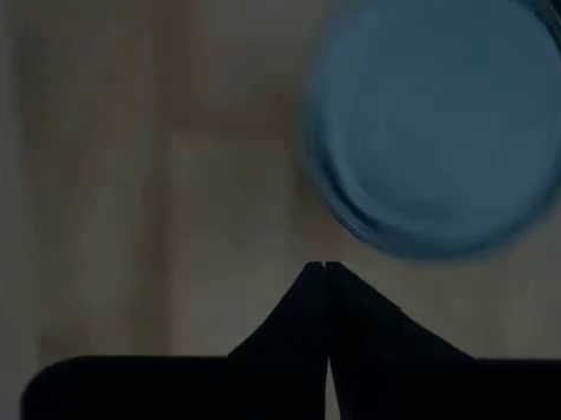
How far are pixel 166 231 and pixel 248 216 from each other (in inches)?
1.22

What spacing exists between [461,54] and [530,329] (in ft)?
0.394

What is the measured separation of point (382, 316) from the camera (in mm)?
70

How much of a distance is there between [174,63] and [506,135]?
0.365ft

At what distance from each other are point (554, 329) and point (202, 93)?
174 millimetres

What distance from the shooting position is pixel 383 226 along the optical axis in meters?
0.121

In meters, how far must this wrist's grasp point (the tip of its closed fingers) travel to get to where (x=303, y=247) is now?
0.037

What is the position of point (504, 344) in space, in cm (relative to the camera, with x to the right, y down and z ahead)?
(9.6, 5.8, 16.0)

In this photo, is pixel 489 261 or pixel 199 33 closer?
pixel 199 33

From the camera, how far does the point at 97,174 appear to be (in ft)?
0.446

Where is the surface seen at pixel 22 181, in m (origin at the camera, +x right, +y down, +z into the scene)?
(-0.092, -0.010, 0.135)

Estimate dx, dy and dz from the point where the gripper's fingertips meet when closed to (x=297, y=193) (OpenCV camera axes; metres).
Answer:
(-0.006, -0.025, 0.032)

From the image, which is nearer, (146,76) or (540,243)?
(146,76)

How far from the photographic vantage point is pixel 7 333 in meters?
0.147

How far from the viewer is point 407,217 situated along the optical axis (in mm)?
121

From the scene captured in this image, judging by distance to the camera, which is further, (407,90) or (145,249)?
(145,249)

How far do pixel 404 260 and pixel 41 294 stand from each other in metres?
0.141

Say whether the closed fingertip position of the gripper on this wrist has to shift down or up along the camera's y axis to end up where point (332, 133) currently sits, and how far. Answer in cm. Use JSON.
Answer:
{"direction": "up", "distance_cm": 4.3}

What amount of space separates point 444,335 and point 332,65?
11.8 cm

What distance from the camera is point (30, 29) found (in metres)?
0.125

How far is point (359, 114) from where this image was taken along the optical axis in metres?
0.117

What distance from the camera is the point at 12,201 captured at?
13.6 centimetres

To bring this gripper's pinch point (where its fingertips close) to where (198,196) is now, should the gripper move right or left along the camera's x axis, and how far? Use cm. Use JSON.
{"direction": "left", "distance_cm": 4.2}

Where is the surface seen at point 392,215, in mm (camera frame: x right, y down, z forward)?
(36, 2, 121)

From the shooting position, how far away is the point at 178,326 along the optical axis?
0.150 meters
